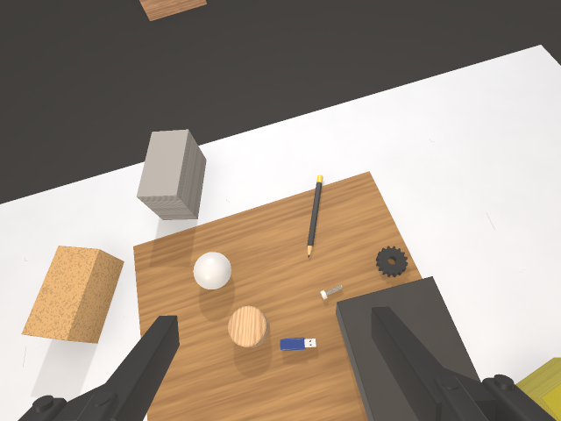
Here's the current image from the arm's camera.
Let me know the depth of the box seen at (422,320). No need to be exact.

281 millimetres

Compute the depth of the block seen at (173,175) in camera coordinates. No need to be exact.

387 millimetres

How far is it from the cylinder seen at (248,327) over to the bolt seen at (330,291)? No need to be exact.

97 millimetres

how far away is the cylinder seen at (248,327) from the camera in this shot
No need to be exact.

342 millimetres

In terms of depth, which comes first from the camera: the plug seen at (296,344) or the pencil seen at (315,214)?

The plug

How far away from the viewer does pixel (59,50) sit? No need to be exact.

1888 millimetres

